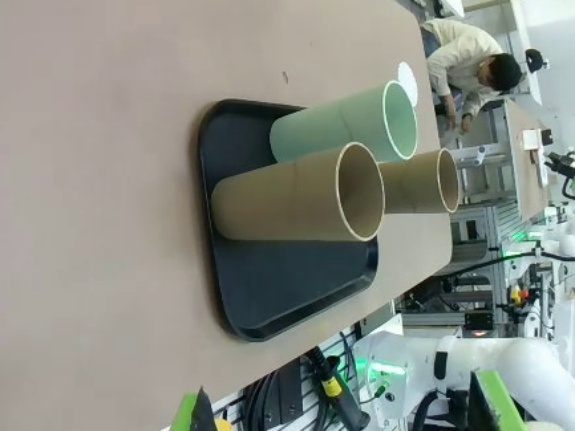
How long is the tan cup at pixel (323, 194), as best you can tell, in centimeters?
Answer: 16.7
